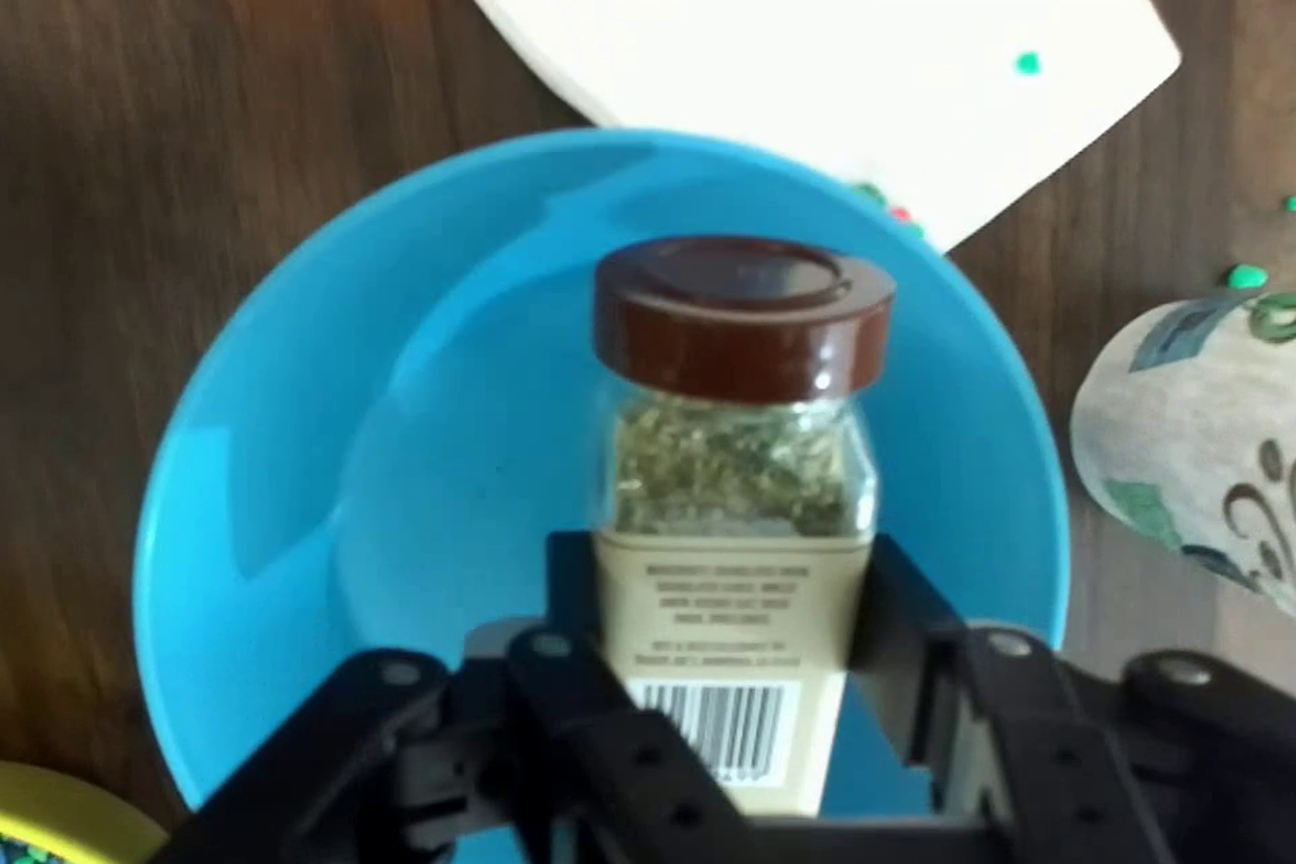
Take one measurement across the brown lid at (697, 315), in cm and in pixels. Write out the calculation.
Actual size ≈ 4.1 cm
Opposite edges: (595, 307), (886, 331)
Apparent size = √((886 − 595)² + (331 − 307)²) = 292 px
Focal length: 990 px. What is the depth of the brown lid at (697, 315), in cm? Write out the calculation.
Distance from the camera = focal length × actual size / apparent size = 990 × 4.1 / 292 = 13.9 cm
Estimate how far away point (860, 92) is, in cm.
23.7
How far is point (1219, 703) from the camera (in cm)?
11.2
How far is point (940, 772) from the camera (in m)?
0.129
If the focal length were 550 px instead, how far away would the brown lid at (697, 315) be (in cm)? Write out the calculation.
Distance from the camera = focal length × actual size / apparent size = 550 × 4.1 / 292 = 7.7 cm
